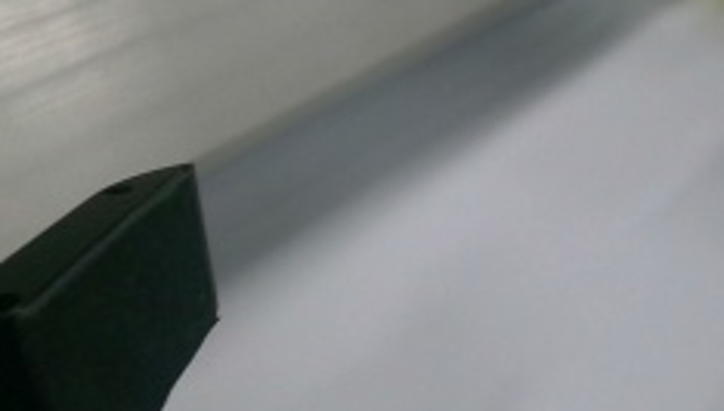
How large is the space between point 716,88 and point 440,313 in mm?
188

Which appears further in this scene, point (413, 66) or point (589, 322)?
point (413, 66)

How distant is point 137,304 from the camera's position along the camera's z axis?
0.273 feet

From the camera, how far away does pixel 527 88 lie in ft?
0.963

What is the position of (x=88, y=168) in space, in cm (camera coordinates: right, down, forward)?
(-8.8, -1.2, 23.3)

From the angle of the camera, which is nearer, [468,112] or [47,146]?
[47,146]

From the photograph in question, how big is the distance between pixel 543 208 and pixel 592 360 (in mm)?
64

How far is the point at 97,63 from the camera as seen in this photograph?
0.266 metres

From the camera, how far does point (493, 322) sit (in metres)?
0.217

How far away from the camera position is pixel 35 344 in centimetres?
6.7

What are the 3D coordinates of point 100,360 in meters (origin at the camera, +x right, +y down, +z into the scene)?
(-0.028, 0.017, 0.076)

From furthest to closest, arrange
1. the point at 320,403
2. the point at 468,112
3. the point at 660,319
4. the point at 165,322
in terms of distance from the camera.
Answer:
1. the point at 468,112
2. the point at 660,319
3. the point at 320,403
4. the point at 165,322

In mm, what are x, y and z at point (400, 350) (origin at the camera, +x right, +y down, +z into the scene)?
(13, 46, 210)

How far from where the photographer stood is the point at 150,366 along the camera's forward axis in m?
0.085

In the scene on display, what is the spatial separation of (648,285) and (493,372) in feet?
0.226

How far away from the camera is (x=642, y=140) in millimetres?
275

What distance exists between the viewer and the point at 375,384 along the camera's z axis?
0.203m

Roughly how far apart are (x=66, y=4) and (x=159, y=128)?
0.084 m

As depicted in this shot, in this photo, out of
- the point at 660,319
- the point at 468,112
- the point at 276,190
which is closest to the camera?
the point at 660,319

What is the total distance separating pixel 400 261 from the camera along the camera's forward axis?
23.2 cm

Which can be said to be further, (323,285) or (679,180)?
(679,180)

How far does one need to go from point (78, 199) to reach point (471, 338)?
0.132 metres

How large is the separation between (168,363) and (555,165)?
20.6 centimetres
